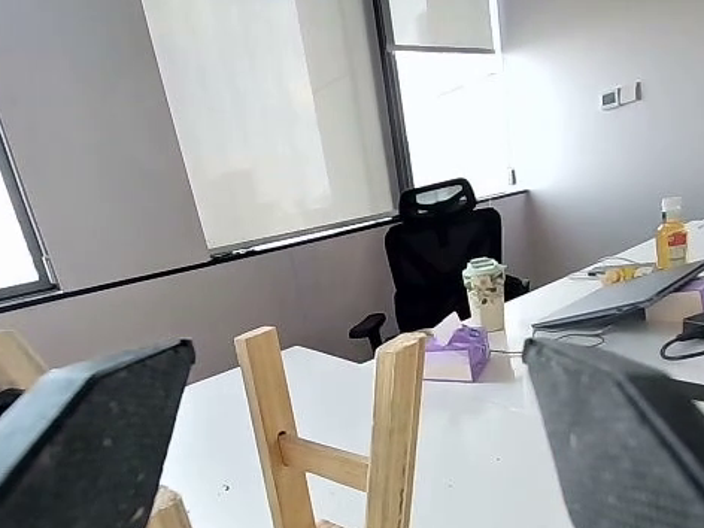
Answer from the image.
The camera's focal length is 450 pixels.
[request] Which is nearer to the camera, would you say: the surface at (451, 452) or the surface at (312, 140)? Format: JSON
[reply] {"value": "surface at (451, 452)"}
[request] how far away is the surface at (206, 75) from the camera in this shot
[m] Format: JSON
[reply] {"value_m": 1.76}
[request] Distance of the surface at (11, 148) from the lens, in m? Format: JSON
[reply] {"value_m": 1.35}
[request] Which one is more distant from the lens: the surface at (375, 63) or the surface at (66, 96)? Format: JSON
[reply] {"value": "surface at (375, 63)"}
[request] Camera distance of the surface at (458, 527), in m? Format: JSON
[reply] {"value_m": 0.41}
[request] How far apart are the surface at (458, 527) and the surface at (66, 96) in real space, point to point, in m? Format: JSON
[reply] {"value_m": 1.57}
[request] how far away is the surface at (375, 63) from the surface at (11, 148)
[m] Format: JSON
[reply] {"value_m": 1.45}
